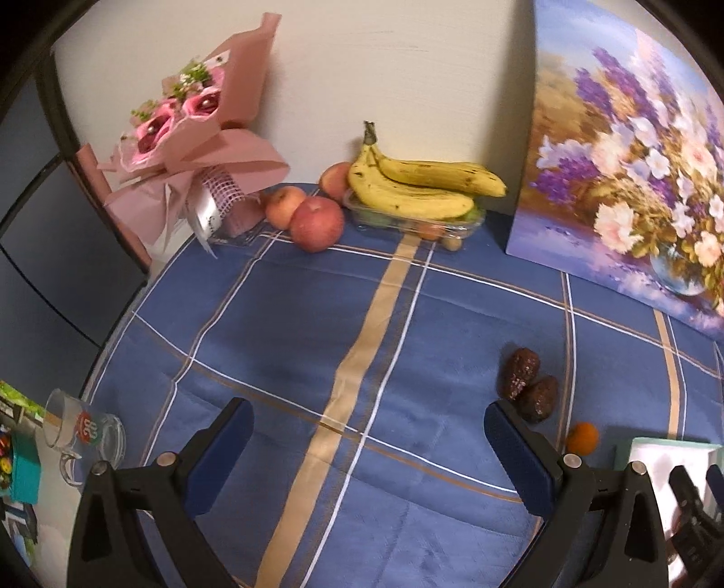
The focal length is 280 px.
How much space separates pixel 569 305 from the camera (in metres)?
0.286

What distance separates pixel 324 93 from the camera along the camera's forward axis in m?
0.324

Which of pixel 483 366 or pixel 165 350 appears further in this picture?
pixel 165 350

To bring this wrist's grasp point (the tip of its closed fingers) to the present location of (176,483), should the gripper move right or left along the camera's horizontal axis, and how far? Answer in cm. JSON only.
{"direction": "left", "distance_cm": 5.2}

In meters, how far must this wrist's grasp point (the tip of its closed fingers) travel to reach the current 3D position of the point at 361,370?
0.141

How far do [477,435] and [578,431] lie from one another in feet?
0.341

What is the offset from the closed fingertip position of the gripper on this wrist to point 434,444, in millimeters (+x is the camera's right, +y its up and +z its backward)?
(61, -79, -95)

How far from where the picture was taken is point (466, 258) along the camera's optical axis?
34.3 centimetres

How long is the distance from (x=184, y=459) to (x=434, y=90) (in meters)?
0.437

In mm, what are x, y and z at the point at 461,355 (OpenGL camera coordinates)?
(97, -38, -269)

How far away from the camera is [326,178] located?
386 millimetres

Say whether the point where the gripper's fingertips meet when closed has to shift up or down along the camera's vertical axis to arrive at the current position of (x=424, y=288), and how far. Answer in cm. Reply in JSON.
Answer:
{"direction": "up", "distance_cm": 6.9}

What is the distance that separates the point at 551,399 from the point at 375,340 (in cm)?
19.0

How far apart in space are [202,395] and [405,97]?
468 millimetres

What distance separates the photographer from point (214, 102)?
216mm

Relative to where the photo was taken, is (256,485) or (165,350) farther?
(165,350)

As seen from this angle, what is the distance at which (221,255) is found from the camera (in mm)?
401

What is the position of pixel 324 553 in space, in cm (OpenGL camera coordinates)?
(-3.7, -20.7, -17.7)

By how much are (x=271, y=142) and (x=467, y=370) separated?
0.496m

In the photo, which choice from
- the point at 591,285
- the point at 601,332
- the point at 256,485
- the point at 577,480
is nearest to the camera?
the point at 577,480

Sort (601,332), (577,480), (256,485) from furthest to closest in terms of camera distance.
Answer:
(601,332) > (256,485) > (577,480)

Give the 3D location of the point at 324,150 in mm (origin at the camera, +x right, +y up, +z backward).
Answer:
(-71, 288, -412)

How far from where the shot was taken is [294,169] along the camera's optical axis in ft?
1.516

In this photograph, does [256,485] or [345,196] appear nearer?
[256,485]

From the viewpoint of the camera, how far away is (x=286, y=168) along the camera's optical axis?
262 millimetres

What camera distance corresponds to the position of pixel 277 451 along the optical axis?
233mm

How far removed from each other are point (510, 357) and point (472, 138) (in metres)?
0.304
